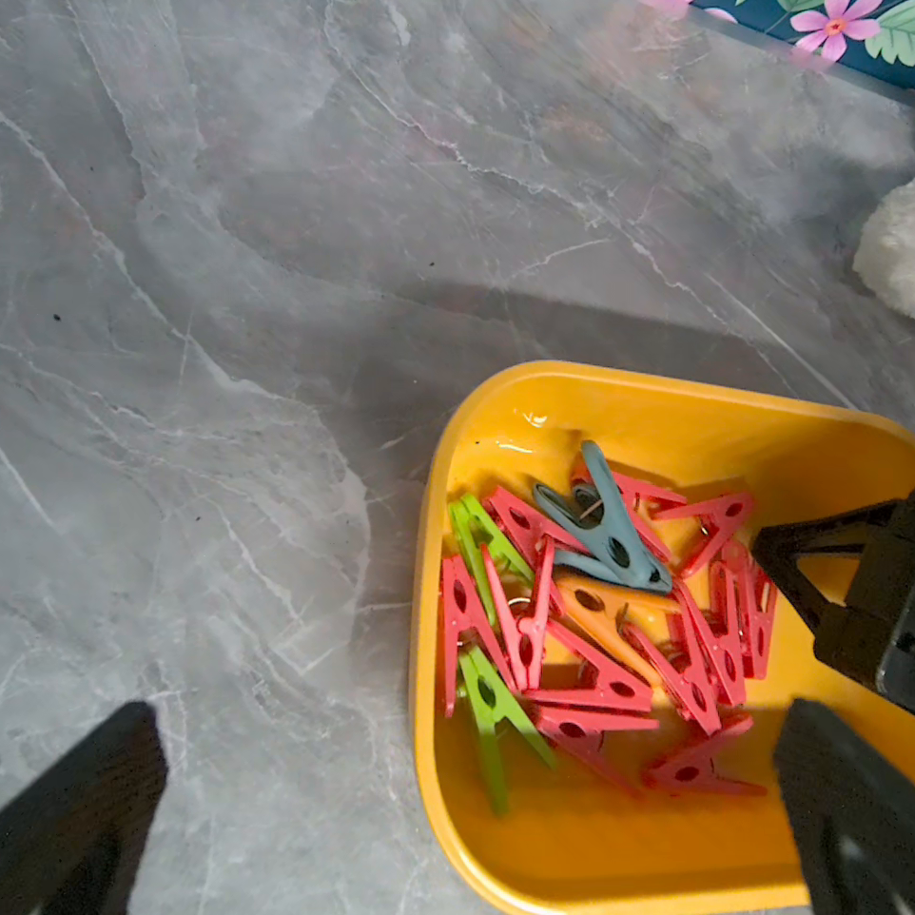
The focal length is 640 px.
Q1. After going 51 mm forward, am I still short of the green clothespin seen at (490, 699)?
A1. yes

Q2. What is the lateral distance, with direction, from the gripper tips to the red clothespin seen at (680, 770)?
A2. About 84 mm right, I think.

Q3. Side offset from my fingertips to the grey-blue clothespin seen at (617, 561)?
A3. 57 mm right to line up with the grey-blue clothespin seen at (617, 561).

Q4. How far is the red clothespin seen at (680, 770) displaced vertically from the end effector's aim, in the end effector frame?
A4. 177 mm down.

